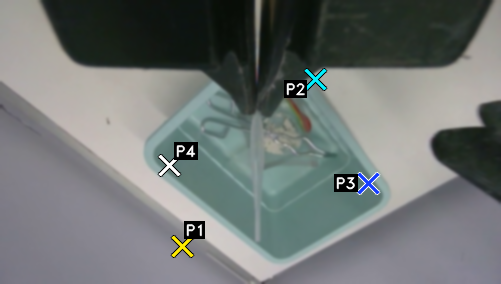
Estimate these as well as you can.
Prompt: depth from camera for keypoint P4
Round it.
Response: approx. 0.33 meters

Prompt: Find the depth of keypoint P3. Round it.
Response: approx. 0.39 meters

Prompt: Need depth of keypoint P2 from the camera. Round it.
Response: approx. 0.42 meters

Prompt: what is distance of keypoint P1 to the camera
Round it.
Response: approx. 0.56 meters

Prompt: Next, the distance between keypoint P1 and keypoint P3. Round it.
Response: approx. 0.41 meters

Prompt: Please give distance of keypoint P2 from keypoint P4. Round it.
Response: approx. 0.26 meters

